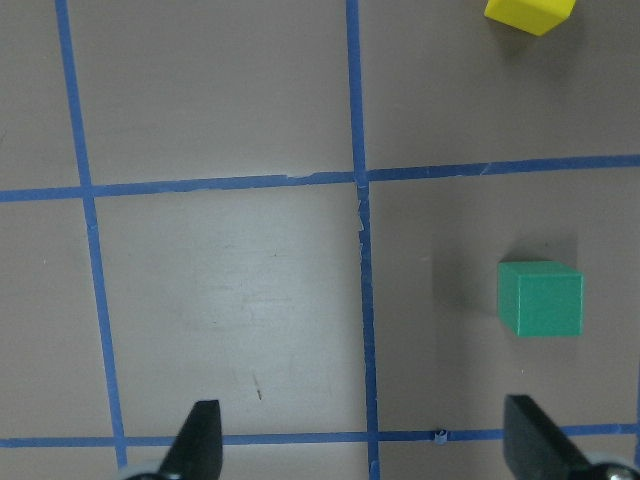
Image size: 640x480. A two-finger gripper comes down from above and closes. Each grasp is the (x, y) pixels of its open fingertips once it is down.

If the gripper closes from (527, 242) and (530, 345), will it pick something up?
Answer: Yes

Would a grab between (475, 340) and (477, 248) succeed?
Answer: No

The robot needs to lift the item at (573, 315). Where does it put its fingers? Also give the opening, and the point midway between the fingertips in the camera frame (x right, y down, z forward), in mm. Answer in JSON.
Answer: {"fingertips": [[532, 340], [537, 247]], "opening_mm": 79, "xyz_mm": [174, 43, 379]}

